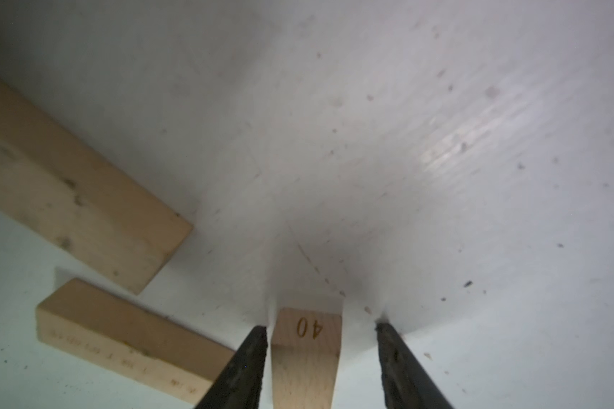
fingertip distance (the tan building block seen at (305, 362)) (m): 0.013
